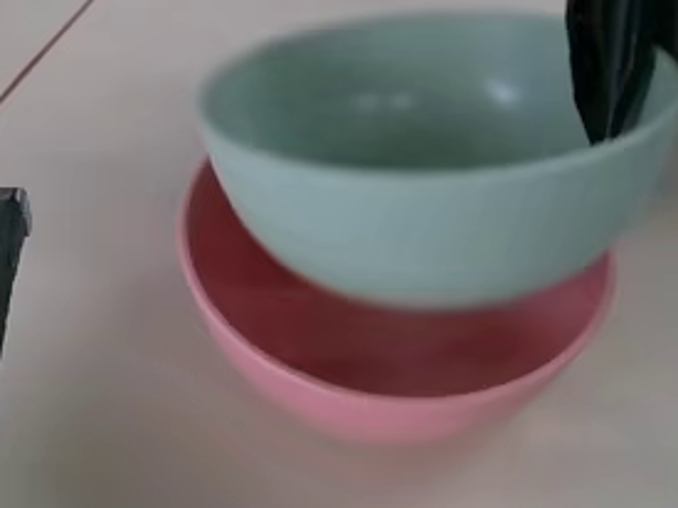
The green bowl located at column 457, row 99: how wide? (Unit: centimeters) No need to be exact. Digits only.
11
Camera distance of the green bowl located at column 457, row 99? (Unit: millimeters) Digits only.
293
